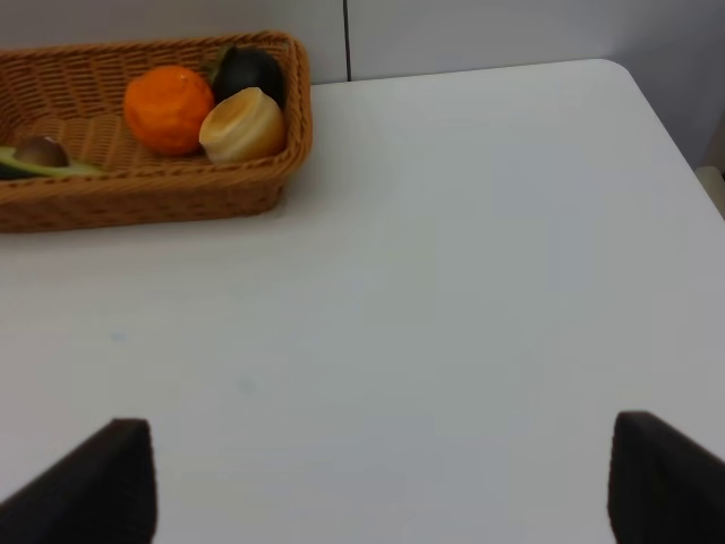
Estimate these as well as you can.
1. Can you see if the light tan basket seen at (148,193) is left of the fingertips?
yes
